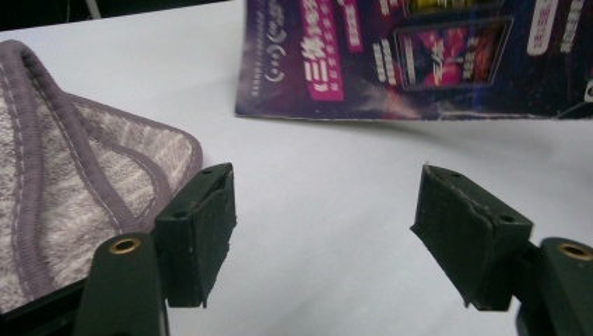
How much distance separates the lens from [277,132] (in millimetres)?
222

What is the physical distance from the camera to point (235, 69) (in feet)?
0.917

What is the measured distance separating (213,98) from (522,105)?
0.217 metres

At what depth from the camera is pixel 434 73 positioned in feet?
0.671

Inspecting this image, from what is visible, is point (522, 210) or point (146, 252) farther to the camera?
point (522, 210)

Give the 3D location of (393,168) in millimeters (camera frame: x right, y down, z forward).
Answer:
(66, 0, 208)

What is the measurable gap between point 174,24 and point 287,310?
0.327 metres

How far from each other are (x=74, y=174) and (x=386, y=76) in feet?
0.637

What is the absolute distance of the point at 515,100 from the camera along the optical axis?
0.625 ft

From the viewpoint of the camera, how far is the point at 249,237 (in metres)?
0.160

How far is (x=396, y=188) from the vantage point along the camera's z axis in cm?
19.5

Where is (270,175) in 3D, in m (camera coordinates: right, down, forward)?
(-0.016, 0.005, 0.192)

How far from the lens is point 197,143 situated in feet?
0.600

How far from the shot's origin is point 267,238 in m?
0.161

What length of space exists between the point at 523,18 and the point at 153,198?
0.231 m

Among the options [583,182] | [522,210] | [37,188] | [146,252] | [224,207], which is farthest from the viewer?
[583,182]

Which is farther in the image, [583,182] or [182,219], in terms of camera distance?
[583,182]
